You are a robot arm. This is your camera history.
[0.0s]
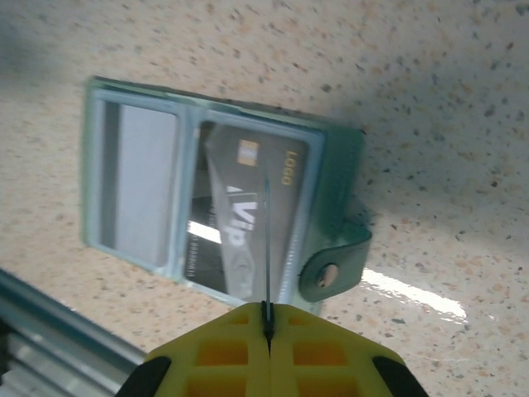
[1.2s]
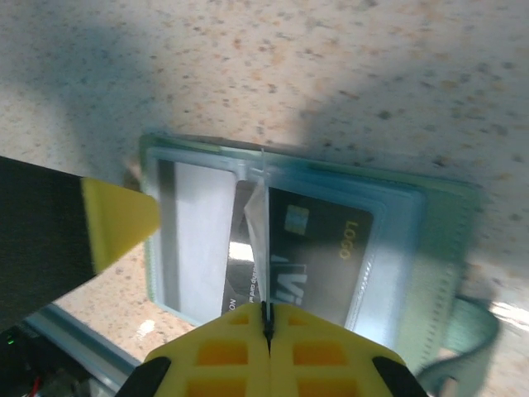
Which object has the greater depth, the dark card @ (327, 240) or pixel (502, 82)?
the dark card @ (327, 240)

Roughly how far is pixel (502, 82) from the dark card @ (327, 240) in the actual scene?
75 millimeters

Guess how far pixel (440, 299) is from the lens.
112 millimeters

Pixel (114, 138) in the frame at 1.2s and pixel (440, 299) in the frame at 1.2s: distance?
185 millimeters

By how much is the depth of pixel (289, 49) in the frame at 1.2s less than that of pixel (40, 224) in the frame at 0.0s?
106 millimeters

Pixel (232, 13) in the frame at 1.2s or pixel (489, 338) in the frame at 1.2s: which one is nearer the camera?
pixel (489, 338) in the frame at 1.2s

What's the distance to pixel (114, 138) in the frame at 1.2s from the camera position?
191 millimeters

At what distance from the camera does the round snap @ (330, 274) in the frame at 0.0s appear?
119 millimeters

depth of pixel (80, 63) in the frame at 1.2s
191 millimeters

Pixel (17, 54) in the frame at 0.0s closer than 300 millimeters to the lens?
yes

